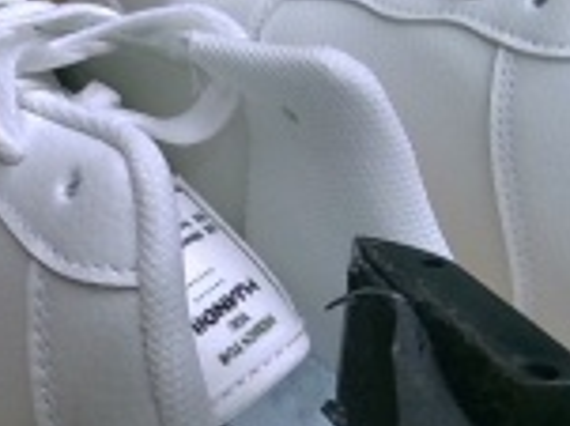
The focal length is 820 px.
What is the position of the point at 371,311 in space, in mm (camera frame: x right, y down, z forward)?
(9, 12, 100)

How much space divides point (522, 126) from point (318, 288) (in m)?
0.069

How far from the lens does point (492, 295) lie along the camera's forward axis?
0.096 meters

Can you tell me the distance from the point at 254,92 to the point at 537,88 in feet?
0.255

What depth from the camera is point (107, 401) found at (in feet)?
0.388

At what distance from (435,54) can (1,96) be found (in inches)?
4.85

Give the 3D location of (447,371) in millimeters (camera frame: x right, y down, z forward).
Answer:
(16, 16, 90)

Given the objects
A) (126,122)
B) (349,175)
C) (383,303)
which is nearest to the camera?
(383,303)

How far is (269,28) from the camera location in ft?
0.804

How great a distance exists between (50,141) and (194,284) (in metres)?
0.037

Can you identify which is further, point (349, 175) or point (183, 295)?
point (349, 175)

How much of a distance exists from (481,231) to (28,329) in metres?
0.127

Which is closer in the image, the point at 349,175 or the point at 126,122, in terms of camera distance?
the point at 126,122

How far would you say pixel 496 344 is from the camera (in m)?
0.085

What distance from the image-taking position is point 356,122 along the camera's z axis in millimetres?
156

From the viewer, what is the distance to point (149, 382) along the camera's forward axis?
11.6 centimetres

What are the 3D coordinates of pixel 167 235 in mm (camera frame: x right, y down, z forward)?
(-17, 3, 117)

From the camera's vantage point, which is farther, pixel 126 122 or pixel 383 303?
pixel 126 122

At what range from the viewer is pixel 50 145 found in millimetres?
128

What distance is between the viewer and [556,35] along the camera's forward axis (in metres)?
0.209

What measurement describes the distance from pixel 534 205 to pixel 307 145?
72 millimetres

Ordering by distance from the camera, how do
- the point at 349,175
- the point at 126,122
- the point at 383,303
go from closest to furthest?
the point at 383,303, the point at 126,122, the point at 349,175

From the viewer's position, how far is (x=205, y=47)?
0.162 meters
